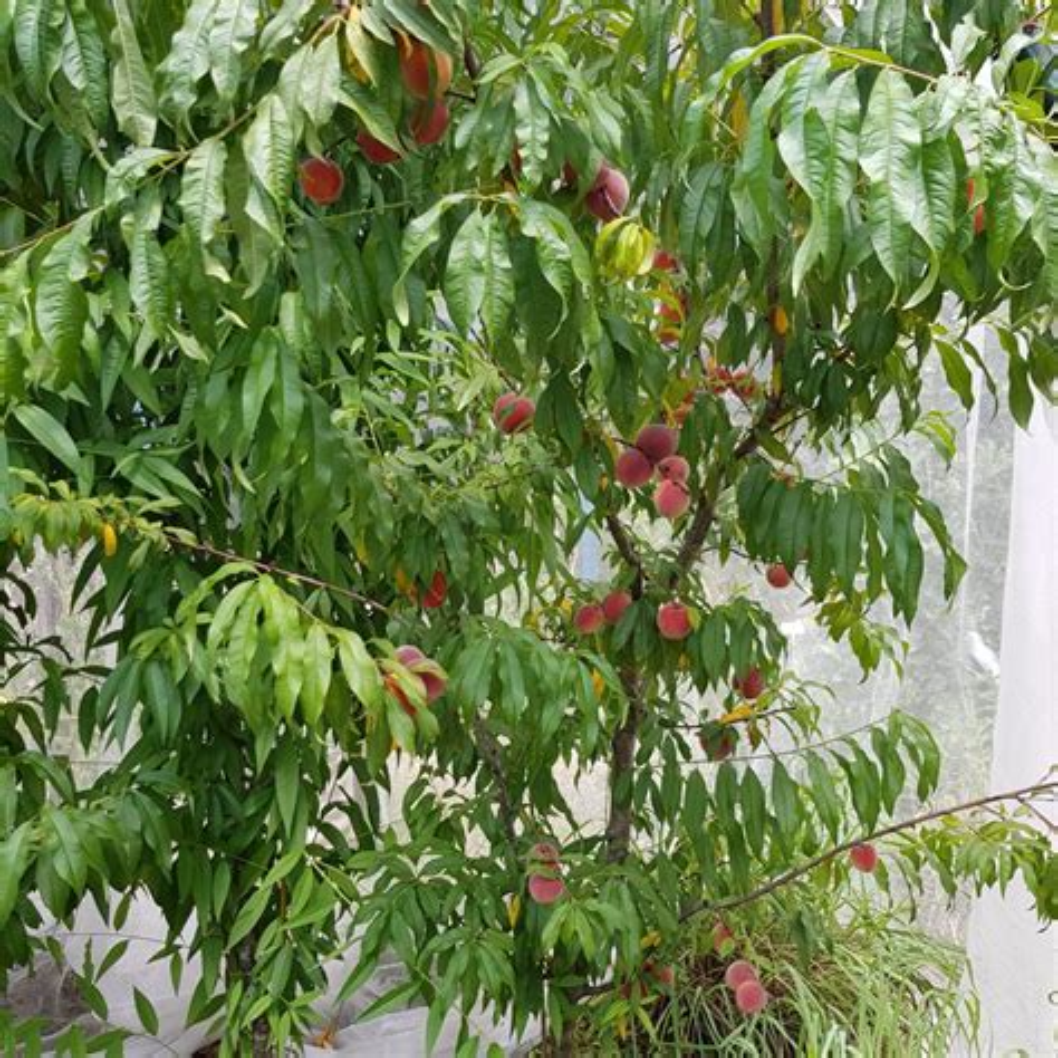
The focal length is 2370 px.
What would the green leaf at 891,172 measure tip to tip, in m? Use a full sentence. Physically, the green leaf at 891,172 is about 0.16 m in length.
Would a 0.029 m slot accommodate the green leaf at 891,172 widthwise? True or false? false
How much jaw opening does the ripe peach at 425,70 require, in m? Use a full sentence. The true width of the ripe peach at 425,70 is 0.06 m.
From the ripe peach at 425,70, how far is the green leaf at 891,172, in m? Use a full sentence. The vector from the ripe peach at 425,70 to the green leaf at 891,172 has a length of 0.40 m.
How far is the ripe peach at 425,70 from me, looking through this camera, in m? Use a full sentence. The depth of the ripe peach at 425,70 is 1.92 m.
